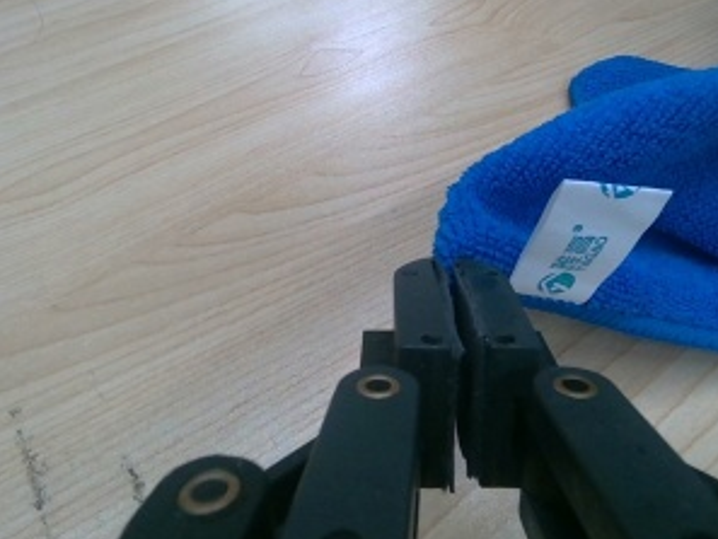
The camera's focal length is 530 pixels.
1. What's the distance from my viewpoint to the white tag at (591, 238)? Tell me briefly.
10.3 cm from the camera.
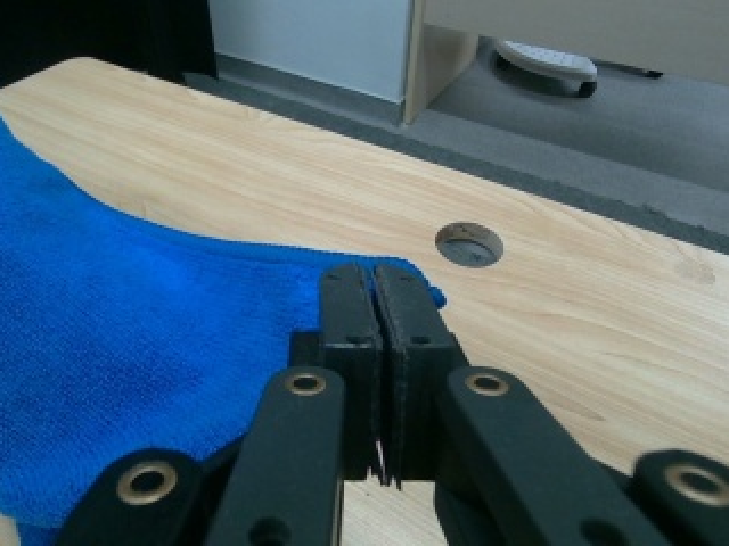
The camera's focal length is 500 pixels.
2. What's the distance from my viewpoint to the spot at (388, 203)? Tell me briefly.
40.6 cm from the camera.
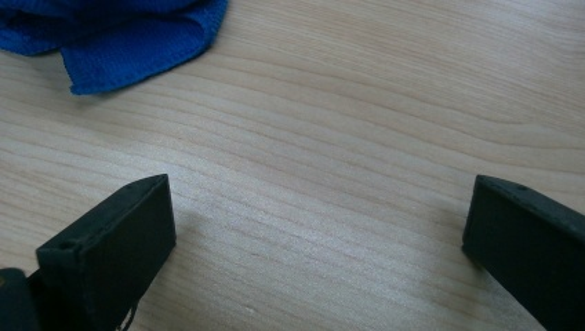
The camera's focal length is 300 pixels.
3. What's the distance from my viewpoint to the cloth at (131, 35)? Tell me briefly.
13.4 cm from the camera.
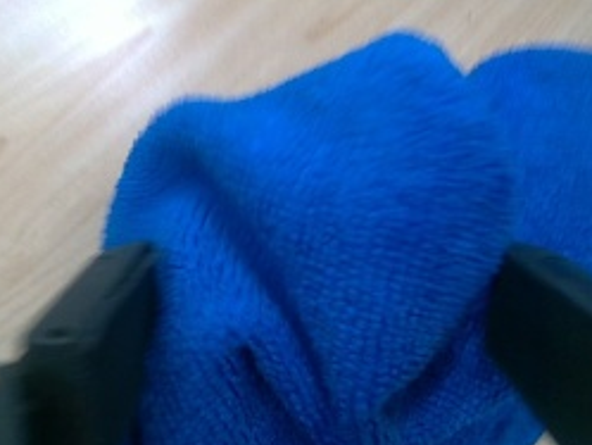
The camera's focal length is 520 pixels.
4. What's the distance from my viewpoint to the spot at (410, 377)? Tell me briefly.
8.1 cm from the camera.
